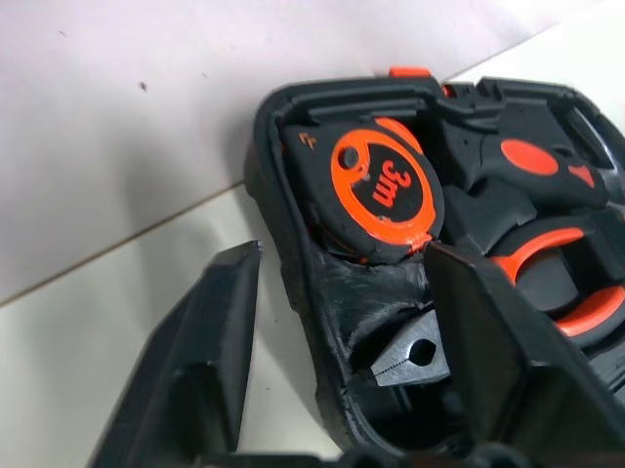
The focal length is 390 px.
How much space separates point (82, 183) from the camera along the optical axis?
13.6 cm

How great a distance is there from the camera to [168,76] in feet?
0.55

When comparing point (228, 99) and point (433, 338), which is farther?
point (228, 99)

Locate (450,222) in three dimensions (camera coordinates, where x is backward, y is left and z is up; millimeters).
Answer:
(-147, -53, 6)

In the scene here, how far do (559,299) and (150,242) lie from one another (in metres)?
0.16

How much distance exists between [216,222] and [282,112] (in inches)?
1.92

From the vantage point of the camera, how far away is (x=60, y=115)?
0.472 ft

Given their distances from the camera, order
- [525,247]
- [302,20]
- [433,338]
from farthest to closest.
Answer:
[302,20] > [525,247] > [433,338]

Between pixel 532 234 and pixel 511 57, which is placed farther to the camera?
pixel 511 57

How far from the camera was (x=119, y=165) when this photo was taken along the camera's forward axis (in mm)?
143

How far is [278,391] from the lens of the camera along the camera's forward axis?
13.2 centimetres

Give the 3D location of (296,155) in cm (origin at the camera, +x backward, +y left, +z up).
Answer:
(-13.0, 0.5, 2.8)

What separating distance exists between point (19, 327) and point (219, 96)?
116 mm

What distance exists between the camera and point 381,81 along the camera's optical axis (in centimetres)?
16.0

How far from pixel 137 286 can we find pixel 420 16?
9.17 inches

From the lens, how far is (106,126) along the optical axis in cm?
14.8

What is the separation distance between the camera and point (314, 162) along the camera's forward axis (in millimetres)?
130

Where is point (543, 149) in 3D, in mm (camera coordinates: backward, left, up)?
(-181, -110, 42)

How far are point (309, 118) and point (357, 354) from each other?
8.7cm

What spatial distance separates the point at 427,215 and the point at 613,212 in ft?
0.36

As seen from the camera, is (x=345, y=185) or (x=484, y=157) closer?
(x=345, y=185)

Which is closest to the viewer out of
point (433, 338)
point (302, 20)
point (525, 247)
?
point (433, 338)

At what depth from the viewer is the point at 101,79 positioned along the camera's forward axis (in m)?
0.15
